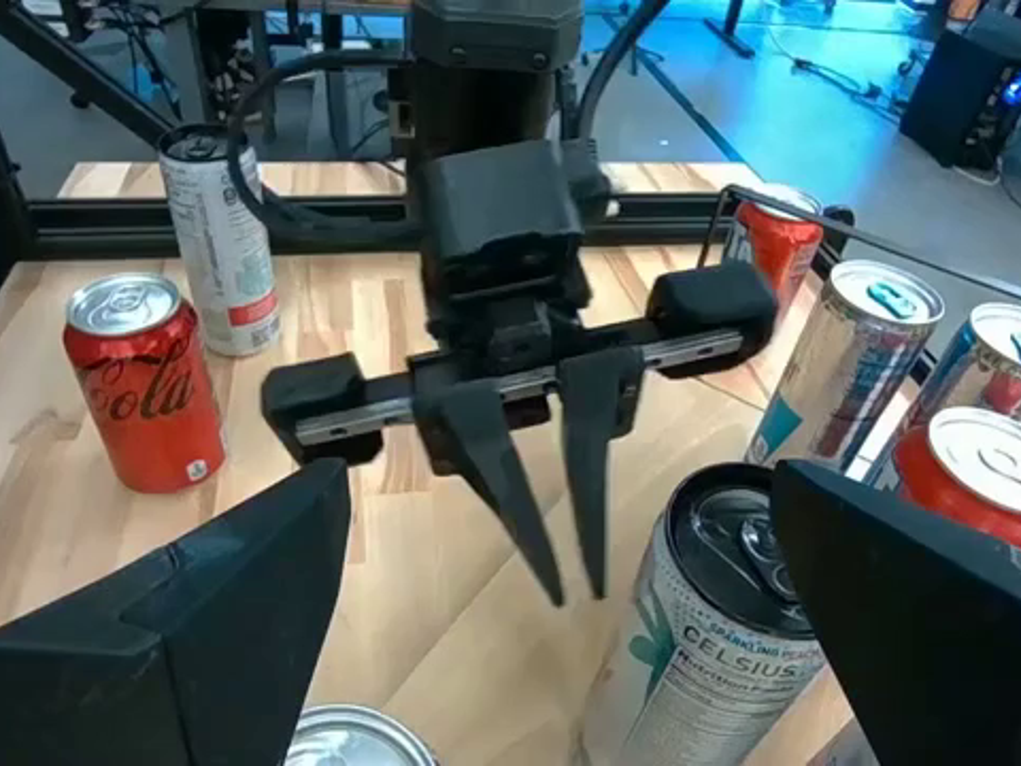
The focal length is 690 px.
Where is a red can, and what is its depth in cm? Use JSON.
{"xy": [130, 339], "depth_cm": 34.0}
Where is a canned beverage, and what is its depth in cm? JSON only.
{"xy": [879, 309], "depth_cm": 31.2}
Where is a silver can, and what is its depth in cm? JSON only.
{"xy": [349, 735], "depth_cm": 16.6}
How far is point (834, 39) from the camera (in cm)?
418.1
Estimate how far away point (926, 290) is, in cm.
32.8
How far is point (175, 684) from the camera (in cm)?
6.0
